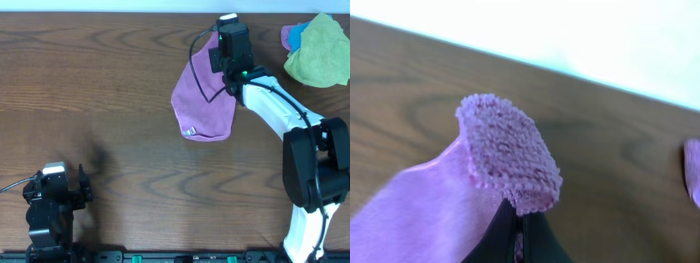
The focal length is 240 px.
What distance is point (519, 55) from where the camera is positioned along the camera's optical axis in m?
0.310

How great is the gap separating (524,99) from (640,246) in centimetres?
18.8

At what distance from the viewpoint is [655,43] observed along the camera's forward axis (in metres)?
0.281

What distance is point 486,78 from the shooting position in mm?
276

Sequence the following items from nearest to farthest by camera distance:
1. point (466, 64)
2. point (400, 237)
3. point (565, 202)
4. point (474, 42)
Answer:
1. point (400, 237)
2. point (565, 202)
3. point (466, 64)
4. point (474, 42)

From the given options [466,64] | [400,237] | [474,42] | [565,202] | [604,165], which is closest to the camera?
[400,237]

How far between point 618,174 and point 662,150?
2.85 inches

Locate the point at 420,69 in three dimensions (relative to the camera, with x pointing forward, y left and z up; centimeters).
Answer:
(26.2, 11.7, 6.9)

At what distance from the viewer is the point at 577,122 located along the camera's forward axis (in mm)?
276

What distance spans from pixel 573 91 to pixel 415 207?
0.215 m

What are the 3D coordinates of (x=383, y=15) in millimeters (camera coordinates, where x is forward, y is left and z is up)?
(289, 178, 146)

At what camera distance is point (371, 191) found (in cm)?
19.6

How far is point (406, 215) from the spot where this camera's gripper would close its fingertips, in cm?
13.8

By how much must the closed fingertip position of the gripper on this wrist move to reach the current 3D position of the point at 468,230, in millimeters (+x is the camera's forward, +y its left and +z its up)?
(94, 43, -45)

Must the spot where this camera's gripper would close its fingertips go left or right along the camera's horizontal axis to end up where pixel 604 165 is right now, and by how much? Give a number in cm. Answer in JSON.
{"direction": "right", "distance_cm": 8.9}

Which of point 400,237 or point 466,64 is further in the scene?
point 466,64

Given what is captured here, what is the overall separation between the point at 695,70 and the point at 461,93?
29.2 centimetres

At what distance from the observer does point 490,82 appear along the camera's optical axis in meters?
0.275

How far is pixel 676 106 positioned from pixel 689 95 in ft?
0.098

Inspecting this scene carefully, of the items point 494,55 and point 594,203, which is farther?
point 494,55

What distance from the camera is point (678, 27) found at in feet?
0.865

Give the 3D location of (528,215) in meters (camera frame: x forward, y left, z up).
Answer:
(0.076, -0.001, -0.027)

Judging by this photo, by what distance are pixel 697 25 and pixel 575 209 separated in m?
0.238

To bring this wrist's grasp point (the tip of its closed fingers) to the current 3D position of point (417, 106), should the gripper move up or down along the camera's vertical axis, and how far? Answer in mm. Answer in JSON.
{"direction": "up", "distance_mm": 60}

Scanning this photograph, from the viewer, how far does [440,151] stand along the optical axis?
0.737ft

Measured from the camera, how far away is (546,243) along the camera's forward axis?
61 mm

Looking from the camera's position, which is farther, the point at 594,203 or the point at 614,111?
the point at 614,111
